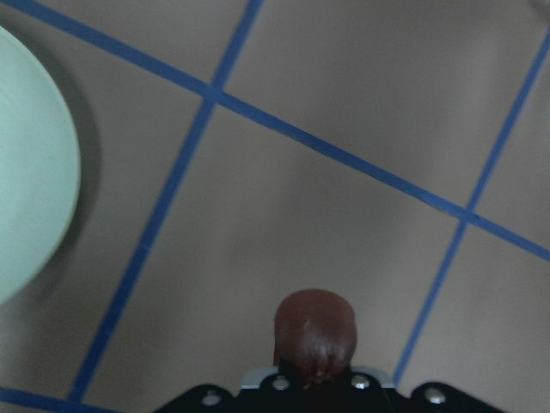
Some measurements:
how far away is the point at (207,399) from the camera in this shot 10.4 centimeters.
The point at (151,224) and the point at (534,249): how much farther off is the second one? 10.1 centimeters, approximately.
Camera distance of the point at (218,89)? Somewhere near 28.2 centimeters.
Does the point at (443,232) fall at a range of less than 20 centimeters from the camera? no
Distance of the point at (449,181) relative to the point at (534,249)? ~12.0 centimeters
